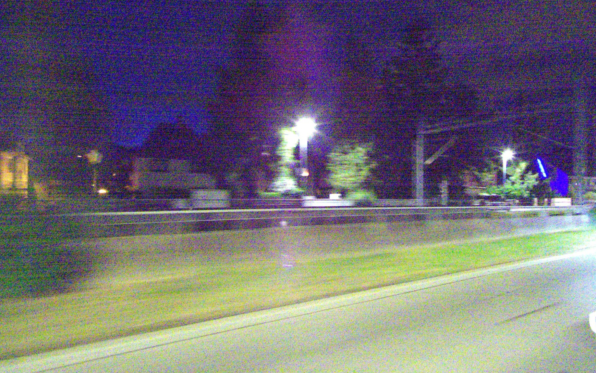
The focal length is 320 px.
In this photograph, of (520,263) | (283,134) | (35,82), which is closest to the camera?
(35,82)

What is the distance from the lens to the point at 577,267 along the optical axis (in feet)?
21.4

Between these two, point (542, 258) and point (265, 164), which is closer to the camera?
point (542, 258)

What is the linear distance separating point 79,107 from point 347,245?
5301 mm

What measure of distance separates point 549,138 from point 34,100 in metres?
18.3

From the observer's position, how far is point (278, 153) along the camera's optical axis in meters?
22.2

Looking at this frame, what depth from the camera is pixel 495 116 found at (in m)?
16.4

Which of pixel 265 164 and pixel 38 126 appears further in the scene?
pixel 265 164

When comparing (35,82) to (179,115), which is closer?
(35,82)

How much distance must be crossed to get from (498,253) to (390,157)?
864 inches

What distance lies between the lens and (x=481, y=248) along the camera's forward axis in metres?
7.69

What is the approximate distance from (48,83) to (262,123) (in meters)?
16.4

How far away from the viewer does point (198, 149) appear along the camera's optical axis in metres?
36.5

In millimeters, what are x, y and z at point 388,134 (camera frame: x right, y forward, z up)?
(7787, 27447, 4279)

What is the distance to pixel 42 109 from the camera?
13.9ft

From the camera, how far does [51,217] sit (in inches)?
159

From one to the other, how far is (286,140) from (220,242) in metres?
18.0

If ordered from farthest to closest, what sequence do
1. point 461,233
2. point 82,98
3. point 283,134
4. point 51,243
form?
point 283,134 → point 461,233 → point 82,98 → point 51,243

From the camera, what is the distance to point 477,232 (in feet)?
30.1

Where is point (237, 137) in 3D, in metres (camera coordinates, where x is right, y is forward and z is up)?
(-3.91, 20.59, 3.00)

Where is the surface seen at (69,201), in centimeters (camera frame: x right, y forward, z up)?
(-287, 398, -18)

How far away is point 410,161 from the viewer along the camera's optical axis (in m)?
31.5

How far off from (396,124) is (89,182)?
27055 mm
